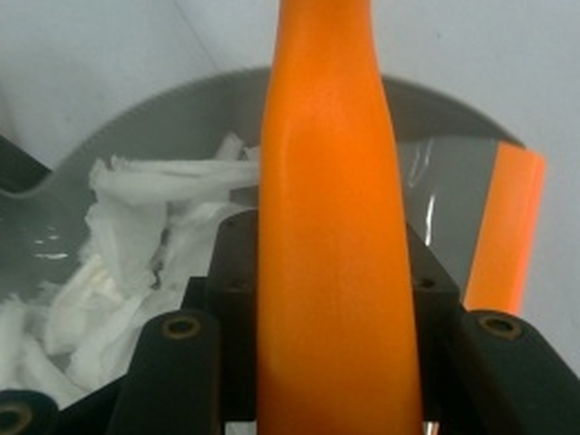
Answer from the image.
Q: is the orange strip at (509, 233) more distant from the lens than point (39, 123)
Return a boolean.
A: False
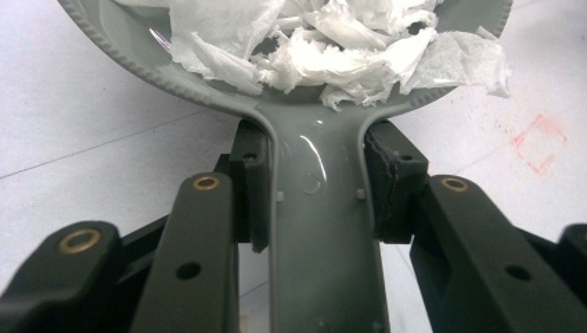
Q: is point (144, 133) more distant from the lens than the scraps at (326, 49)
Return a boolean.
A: True
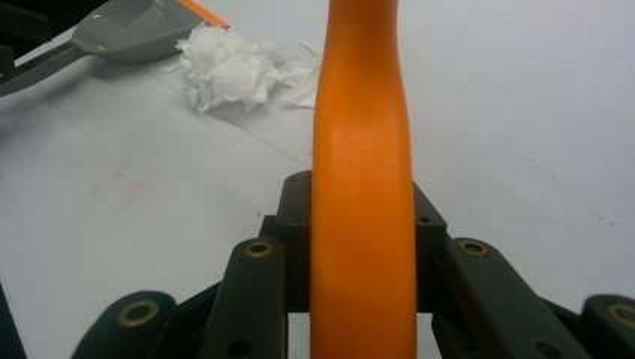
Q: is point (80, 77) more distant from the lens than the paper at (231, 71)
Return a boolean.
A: True
